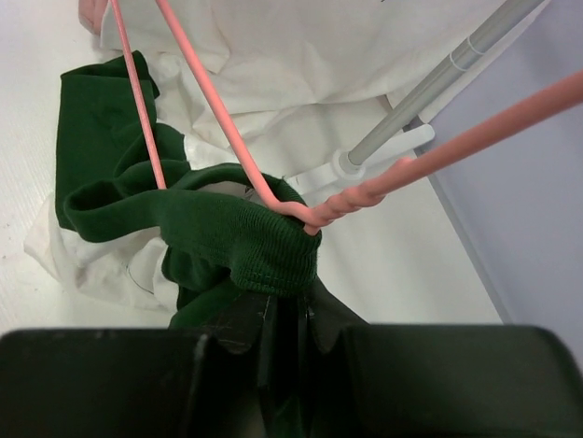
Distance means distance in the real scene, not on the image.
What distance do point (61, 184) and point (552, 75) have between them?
578mm

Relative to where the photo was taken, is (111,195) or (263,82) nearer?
(111,195)

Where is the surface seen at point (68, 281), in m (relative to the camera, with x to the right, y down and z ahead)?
(-0.250, 0.070, 0.407)

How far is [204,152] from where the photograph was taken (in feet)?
1.462

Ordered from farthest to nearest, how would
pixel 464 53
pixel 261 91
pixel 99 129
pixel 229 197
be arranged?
pixel 261 91
pixel 99 129
pixel 464 53
pixel 229 197

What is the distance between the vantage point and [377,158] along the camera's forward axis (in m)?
0.581

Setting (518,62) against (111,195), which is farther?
(518,62)

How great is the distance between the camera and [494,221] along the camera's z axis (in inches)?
23.30

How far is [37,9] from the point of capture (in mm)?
465

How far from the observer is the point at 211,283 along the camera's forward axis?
0.147 m

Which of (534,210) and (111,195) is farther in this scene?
(534,210)

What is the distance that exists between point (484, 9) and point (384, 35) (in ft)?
0.359

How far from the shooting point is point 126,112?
0.389 metres

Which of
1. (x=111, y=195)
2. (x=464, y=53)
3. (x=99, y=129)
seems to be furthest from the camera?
(x=99, y=129)

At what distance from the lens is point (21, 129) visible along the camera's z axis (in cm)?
42.8

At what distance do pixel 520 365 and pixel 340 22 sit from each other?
1.530ft

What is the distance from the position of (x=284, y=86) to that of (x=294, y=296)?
0.473 metres

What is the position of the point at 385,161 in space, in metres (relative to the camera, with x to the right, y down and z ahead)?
(0.154, -0.094, 0.601)

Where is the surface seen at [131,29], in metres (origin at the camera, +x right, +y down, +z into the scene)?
(-0.195, -0.231, 0.441)

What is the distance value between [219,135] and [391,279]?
32.6cm

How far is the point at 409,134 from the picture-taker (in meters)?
0.613

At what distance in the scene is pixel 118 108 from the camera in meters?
0.389

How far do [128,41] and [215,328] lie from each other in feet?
1.615
